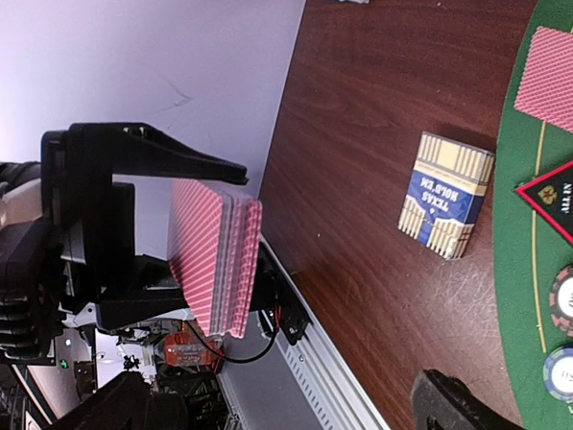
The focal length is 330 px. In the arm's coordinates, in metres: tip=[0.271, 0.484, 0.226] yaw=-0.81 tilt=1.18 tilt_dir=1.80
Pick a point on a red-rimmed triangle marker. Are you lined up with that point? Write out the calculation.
Red-rimmed triangle marker: pixel (550, 193)
Spot straight below the gripper: (533, 302)
Offset right in the image: about 0.021 m
Offset up in the image: about 0.075 m
Image right, in the arm's axes = (cos(yaw), sin(yaw)) = (cos(-0.81), sin(-0.81)) = (0.689, -0.724)
Image up, in the arm's axes = (-sin(yaw), cos(yaw)) = (0.724, 0.689)
Move = offset right * image right + offset up * image up = 0.021 * (0.689, -0.724) + 0.075 * (0.724, 0.689) = (0.069, 0.036) m
Target = tip + move = (0.271, 0.484) + (0.069, 0.036) = (0.340, 0.520) m
Length of the move = sqrt(0.069^2 + 0.036^2) = 0.078 m
Lined up (within 0.02 m)? 0.078 >= 0.02, so no
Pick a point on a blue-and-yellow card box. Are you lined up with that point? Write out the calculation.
Blue-and-yellow card box: pixel (452, 172)
Spot straight below the gripper: (533, 302)
Offset right in the image: about -0.056 m
Offset up in the image: about 0.102 m
Image right, in the arm's axes = (cos(yaw), sin(yaw)) = (cos(-0.81), sin(-0.81)) = (0.689, -0.724)
Image up, in the arm's axes = (-sin(yaw), cos(yaw)) = (0.724, 0.689)
Move = offset right * image right + offset up * image up = -0.056 * (0.689, -0.724) + 0.102 * (0.724, 0.689) = (0.035, 0.111) m
Target = tip + move = (0.271, 0.484) + (0.035, 0.111) = (0.306, 0.595) m
Length of the move = sqrt(0.035^2 + 0.111^2) = 0.116 m
Lined up (within 0.02 m)? 0.116 >= 0.02, so no
